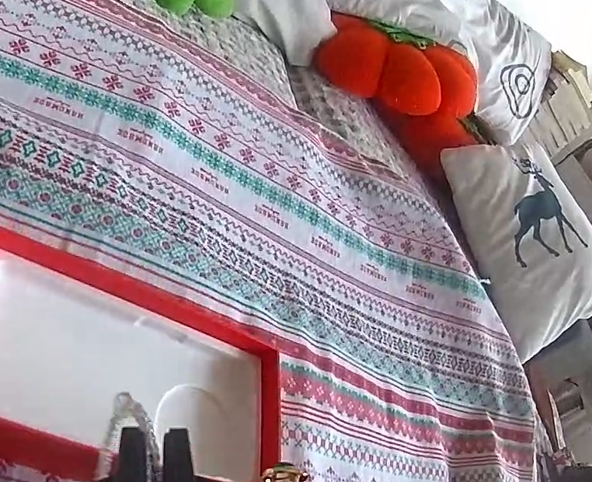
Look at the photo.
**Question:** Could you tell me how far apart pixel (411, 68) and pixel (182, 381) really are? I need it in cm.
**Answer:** Roughly 73.1 cm

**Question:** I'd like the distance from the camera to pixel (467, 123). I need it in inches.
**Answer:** Roughly 39.2 in

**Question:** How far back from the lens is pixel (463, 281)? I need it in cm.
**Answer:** Roughly 56.5 cm

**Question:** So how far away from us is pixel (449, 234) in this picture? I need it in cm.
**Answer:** Roughly 58.1 cm

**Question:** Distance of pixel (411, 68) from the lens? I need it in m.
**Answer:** Roughly 0.804 m

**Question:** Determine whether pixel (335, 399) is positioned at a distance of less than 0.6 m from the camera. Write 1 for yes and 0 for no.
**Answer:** 1

